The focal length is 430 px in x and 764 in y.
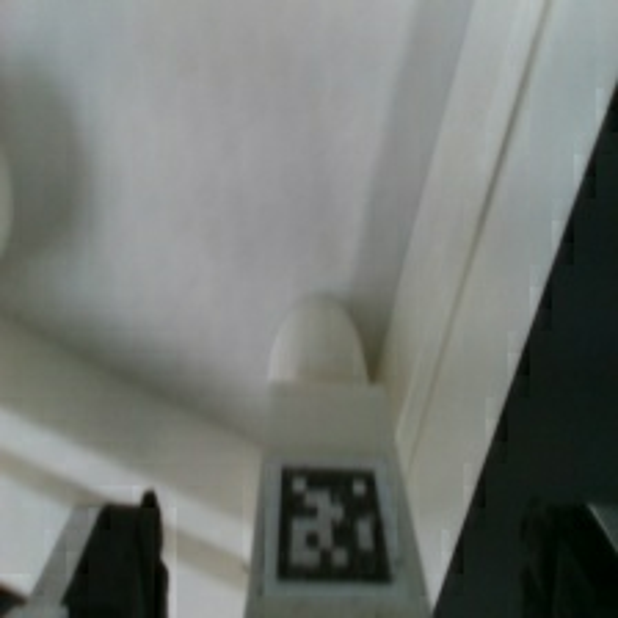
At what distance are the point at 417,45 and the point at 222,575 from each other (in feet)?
0.330

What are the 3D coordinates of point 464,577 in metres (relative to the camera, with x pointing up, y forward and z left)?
(-0.058, 0.165, -0.057)

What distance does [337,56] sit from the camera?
0.120 m

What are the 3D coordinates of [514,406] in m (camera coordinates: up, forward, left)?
(-0.020, 0.150, -0.069)

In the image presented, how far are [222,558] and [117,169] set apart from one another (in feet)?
0.225

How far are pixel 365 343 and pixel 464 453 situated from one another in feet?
0.115

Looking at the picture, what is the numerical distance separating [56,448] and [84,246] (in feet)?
0.108

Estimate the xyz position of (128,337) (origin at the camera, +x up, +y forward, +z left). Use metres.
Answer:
(-0.006, 0.133, 0.056)

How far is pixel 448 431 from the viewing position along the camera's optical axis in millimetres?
120

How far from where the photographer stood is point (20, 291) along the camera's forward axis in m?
0.127

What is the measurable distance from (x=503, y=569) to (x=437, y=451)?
0.219 ft

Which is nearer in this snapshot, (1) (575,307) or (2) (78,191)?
(2) (78,191)

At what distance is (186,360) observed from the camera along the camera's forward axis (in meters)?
0.136

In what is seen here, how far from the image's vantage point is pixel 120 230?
126 millimetres

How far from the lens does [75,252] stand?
0.414ft

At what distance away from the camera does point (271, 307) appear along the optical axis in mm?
134

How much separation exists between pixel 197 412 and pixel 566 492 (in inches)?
5.22

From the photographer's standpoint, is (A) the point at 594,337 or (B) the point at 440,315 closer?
(B) the point at 440,315

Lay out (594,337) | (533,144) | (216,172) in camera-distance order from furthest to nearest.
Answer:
1. (594,337)
2. (216,172)
3. (533,144)

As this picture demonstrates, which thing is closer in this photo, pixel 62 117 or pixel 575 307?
pixel 62 117

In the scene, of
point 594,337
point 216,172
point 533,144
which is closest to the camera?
point 533,144

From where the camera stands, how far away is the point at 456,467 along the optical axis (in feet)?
0.402

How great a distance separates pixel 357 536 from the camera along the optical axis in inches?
3.06
